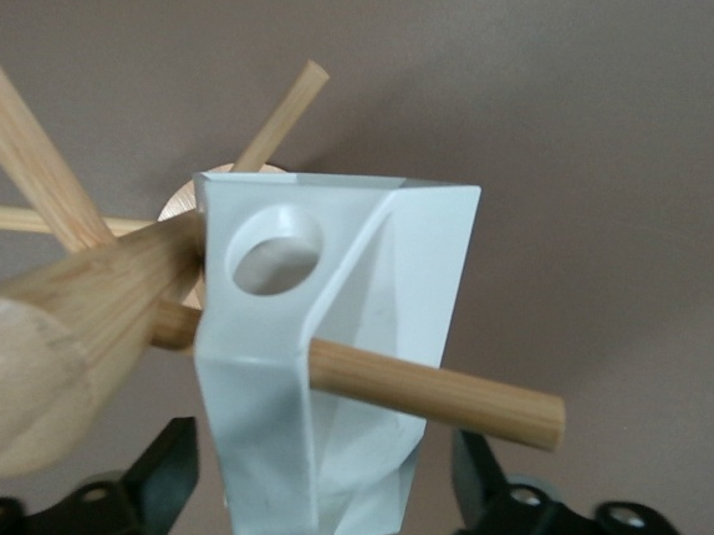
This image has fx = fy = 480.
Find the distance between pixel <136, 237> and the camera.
That's 12.2 centimeters.

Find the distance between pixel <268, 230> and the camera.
That's 11.7 centimeters.

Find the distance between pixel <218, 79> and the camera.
That's 32.7 centimeters.

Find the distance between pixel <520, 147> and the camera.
That's 37.0 centimeters.

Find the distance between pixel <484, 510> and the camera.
That's 11.1 centimeters.

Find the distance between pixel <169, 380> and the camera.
That's 36.0 centimeters.

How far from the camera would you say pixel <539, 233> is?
The depth is 38.5 centimeters.

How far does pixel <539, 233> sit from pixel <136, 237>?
Close to 33.2 centimeters.

